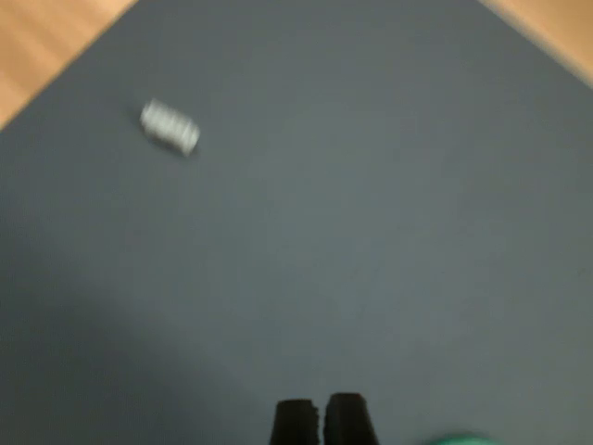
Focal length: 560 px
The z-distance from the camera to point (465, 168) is 32.6cm.
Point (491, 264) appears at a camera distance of 31.7cm.
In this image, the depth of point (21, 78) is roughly 31.7cm.
